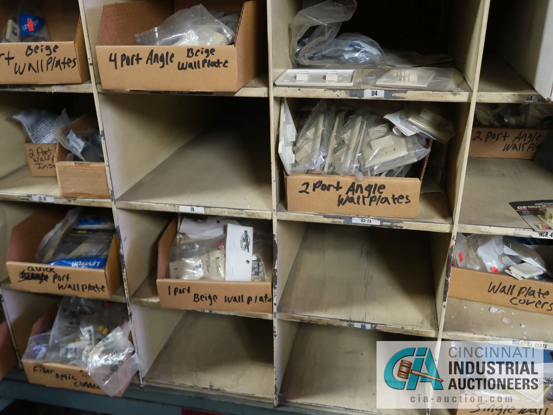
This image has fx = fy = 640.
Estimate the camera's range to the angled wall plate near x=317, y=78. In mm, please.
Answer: That's 909mm.
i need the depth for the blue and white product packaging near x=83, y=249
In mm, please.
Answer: The camera is 1127mm from the blue and white product packaging near x=83, y=249.
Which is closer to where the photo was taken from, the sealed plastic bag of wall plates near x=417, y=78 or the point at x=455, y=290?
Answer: Looks like the sealed plastic bag of wall plates near x=417, y=78.
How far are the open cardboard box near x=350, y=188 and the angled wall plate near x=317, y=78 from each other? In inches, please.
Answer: 6.5in
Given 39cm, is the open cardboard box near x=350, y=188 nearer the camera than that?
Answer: no
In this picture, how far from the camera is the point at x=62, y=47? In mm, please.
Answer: Somewhere near 925mm.
